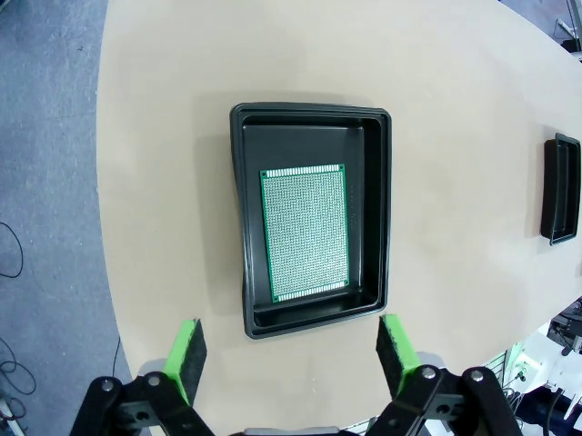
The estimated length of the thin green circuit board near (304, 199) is 4.7 in.
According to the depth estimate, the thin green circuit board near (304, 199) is 11.4 in from the camera.
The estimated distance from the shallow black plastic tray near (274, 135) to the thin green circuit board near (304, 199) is 2.4 in.
